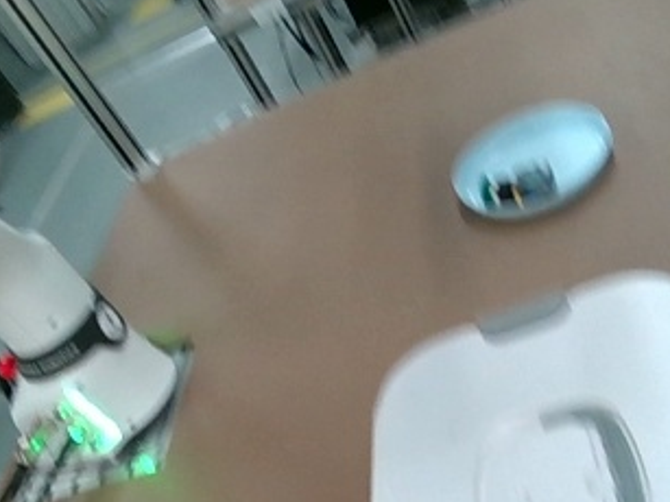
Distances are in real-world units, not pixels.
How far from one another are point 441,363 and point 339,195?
600mm

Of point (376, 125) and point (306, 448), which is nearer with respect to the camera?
point (306, 448)

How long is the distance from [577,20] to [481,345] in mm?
784

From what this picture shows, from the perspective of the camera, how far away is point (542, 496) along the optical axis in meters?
0.47

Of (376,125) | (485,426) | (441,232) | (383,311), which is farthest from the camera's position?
(376,125)

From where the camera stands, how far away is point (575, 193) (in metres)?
0.91

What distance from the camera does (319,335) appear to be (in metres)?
0.95

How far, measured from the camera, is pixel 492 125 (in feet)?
3.67

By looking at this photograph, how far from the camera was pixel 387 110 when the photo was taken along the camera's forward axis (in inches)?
50.98

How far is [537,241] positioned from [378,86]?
56.0 centimetres

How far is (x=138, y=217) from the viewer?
56.74 inches

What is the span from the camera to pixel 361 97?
4.496 feet

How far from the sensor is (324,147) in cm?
130.5

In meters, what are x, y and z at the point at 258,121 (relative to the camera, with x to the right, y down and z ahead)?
(-0.131, -0.221, 1.503)

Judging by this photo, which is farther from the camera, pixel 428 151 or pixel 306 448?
pixel 428 151

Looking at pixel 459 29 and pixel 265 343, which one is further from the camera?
pixel 459 29

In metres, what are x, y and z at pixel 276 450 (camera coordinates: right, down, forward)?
(-0.059, 0.202, 0.838)

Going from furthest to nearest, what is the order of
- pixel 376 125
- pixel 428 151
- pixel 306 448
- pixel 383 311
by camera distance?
pixel 376 125 → pixel 428 151 → pixel 383 311 → pixel 306 448

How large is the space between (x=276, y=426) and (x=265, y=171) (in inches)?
22.15

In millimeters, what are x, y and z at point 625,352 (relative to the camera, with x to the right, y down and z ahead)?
(183, 64, 527)

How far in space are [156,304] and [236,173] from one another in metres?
0.29

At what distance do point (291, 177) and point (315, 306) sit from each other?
0.33 meters

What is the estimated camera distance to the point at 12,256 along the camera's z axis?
2.871 feet
